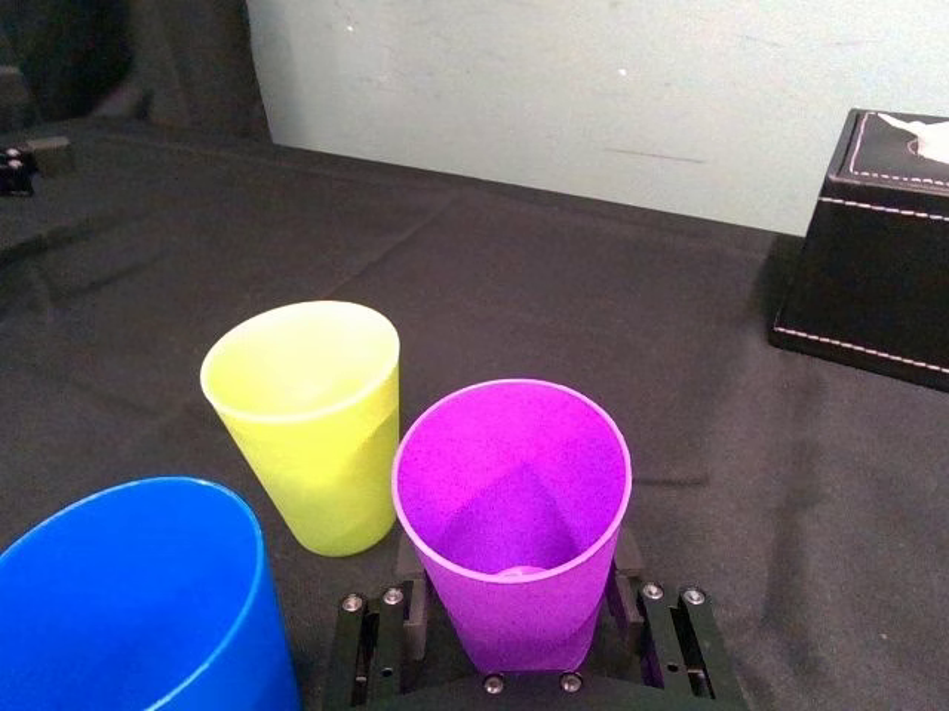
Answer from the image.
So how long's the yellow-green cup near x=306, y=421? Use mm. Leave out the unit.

91

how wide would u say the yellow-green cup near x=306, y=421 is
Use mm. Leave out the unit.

55

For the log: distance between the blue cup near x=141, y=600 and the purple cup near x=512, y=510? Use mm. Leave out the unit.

112

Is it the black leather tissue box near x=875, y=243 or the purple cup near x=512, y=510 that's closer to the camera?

purple cup

